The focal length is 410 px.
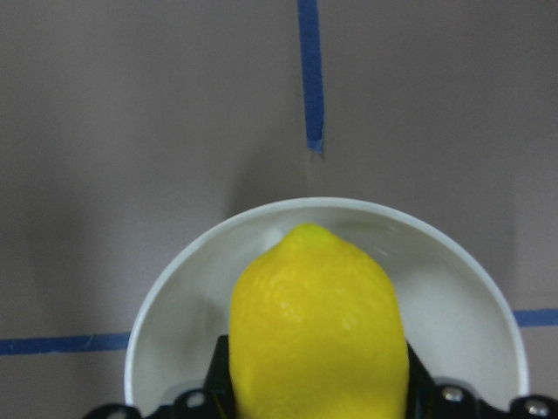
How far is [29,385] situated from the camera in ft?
0.795

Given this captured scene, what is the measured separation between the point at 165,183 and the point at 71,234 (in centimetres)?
6.1

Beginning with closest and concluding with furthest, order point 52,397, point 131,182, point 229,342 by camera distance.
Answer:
point 229,342, point 131,182, point 52,397

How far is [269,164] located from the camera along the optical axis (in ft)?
0.698

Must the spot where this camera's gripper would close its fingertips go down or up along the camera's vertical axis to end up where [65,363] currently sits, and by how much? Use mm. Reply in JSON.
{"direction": "down", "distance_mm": 33}

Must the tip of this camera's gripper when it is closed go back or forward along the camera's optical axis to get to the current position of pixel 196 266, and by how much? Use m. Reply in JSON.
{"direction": "forward", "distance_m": 0.051}

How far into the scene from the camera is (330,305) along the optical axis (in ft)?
0.482

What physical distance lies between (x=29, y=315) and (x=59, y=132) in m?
0.108

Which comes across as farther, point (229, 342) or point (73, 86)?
point (73, 86)

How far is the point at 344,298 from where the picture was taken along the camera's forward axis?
149 mm

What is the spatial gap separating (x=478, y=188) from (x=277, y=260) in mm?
117

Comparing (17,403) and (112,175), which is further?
(17,403)

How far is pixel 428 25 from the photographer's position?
19.8 cm

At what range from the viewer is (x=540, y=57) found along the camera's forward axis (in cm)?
19.7

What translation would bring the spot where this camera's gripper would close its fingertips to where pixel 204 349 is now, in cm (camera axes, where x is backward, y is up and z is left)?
(-4.6, -1.3, 5.0)

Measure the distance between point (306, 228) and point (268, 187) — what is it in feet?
0.162

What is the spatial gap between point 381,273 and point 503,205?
0.092 metres

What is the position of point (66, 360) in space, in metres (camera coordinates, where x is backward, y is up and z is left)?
(-0.238, -0.089, 0.126)

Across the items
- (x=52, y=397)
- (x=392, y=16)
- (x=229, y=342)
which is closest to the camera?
(x=229, y=342)

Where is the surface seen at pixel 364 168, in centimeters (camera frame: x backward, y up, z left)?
(-21.0, 2.1, -4.4)

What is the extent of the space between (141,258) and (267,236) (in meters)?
0.073

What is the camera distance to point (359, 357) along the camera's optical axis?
0.466 ft

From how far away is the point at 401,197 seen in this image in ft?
0.694

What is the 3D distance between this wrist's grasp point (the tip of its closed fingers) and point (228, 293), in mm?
66

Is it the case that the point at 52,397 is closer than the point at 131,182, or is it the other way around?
the point at 131,182

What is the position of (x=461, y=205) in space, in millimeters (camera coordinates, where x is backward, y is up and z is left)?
(-211, 2, -94)

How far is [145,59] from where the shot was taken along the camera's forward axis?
8.20 inches
